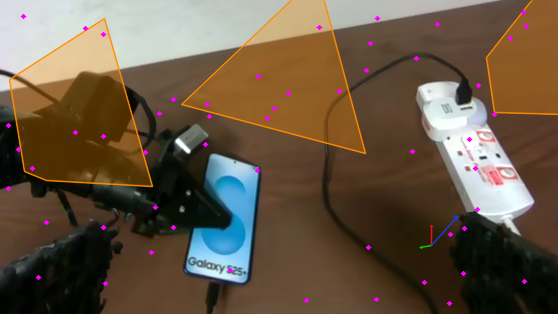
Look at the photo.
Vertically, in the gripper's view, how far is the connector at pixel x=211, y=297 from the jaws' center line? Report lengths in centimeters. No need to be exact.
down: 26

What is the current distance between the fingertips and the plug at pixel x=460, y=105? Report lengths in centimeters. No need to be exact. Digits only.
40

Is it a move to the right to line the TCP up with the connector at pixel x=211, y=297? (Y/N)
N

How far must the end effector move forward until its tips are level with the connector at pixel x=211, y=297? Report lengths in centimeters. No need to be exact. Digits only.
20

